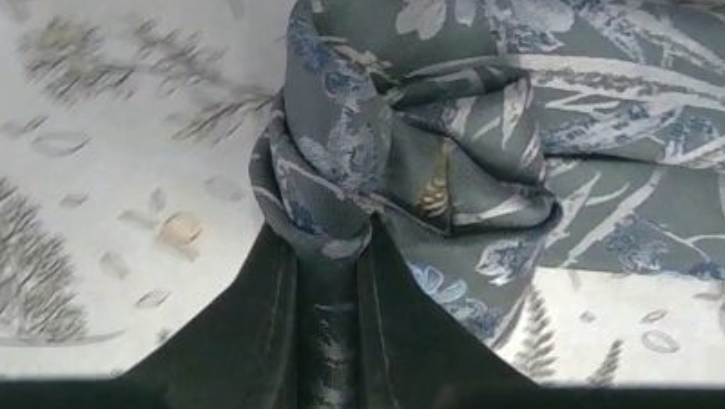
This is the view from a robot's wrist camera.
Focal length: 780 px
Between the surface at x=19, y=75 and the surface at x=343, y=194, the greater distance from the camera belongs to the surface at x=19, y=75.
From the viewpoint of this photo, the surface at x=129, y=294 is 18 cm away.
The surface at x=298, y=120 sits 12 cm from the camera.
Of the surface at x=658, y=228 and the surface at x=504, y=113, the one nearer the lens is the surface at x=504, y=113.
